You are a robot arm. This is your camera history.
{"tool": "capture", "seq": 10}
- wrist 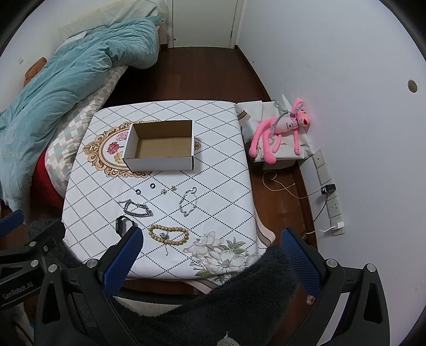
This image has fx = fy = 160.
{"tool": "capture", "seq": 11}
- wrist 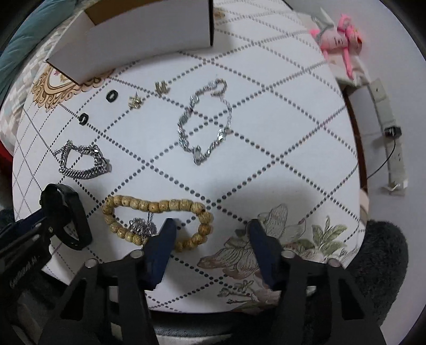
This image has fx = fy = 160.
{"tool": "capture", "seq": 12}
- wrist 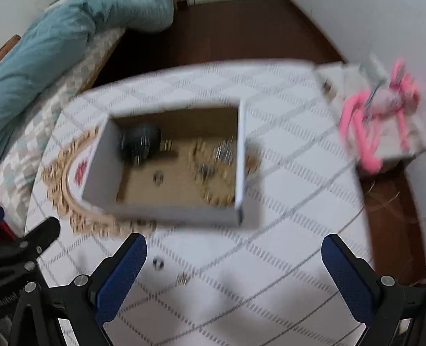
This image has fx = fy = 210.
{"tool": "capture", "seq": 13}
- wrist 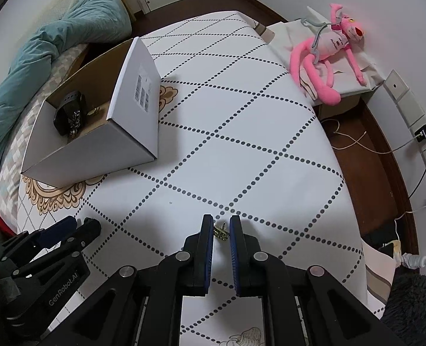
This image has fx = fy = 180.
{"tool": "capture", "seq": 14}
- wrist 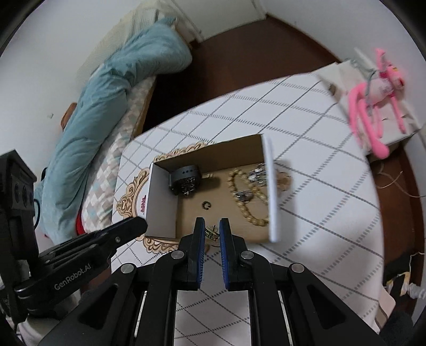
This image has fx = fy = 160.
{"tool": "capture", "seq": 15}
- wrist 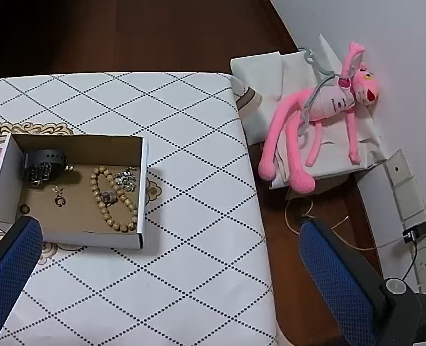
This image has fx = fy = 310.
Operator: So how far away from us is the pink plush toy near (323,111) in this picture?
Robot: 80.2 cm
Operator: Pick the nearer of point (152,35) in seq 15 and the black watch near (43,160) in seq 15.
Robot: the black watch near (43,160) in seq 15
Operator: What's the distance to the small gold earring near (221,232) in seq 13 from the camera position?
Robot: 13.3 cm
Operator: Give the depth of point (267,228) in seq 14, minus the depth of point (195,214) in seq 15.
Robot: -19.6 cm
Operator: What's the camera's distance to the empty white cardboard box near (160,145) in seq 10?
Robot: 46.3 cm
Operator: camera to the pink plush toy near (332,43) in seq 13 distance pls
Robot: 39.4 cm
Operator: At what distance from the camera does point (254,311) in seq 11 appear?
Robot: 11.7 cm
